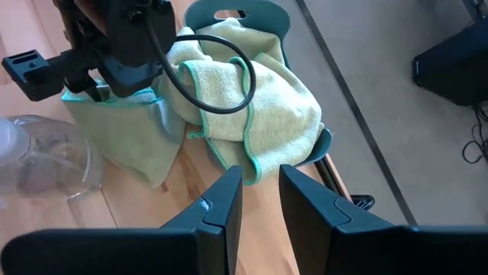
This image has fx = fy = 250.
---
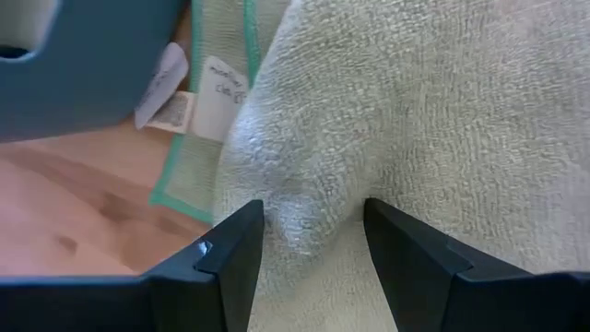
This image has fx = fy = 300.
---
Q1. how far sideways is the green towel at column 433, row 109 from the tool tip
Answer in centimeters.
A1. right: 3.6

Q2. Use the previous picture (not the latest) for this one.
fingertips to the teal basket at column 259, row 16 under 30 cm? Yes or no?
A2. no

